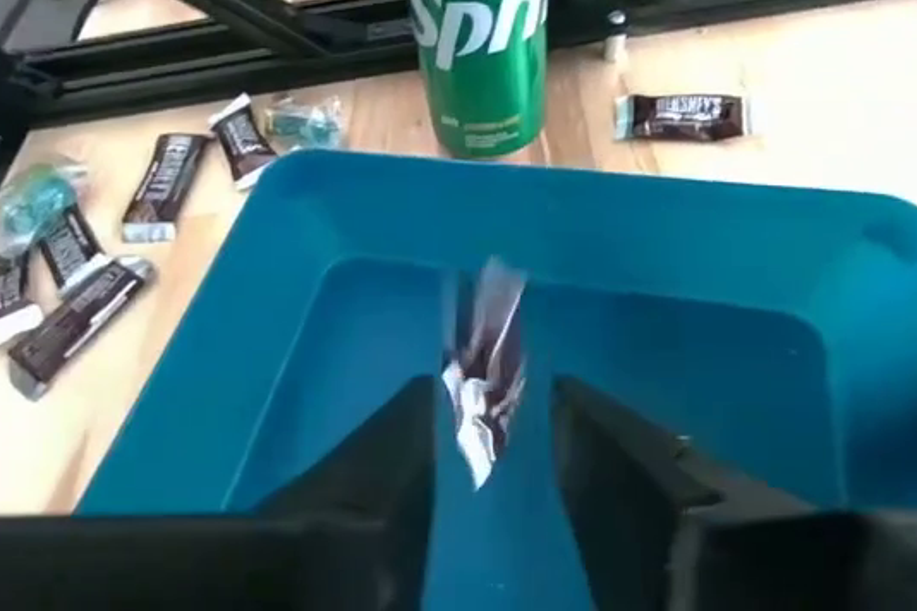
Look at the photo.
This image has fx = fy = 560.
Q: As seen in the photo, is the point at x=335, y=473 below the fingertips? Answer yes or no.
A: Yes.
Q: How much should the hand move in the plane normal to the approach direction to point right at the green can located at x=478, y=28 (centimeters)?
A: Right by 0.1 cm; up by 8.3 cm.
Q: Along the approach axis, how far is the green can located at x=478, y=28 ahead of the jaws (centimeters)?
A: 17.3 cm.
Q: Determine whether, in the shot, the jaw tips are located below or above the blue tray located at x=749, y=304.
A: Below.
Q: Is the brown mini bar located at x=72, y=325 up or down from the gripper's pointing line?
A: Down.
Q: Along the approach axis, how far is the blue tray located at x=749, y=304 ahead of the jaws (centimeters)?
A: 13.0 cm.
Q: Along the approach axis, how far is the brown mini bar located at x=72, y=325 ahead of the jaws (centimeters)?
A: 16.9 cm.
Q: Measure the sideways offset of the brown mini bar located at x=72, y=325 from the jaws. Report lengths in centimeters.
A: Left by 20.8 cm.
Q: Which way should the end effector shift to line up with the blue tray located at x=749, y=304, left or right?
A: Right.
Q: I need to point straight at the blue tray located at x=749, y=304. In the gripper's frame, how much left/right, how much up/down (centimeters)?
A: Right by 11.9 cm; down by 3.0 cm.
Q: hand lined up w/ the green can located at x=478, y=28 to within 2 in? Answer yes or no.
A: No.
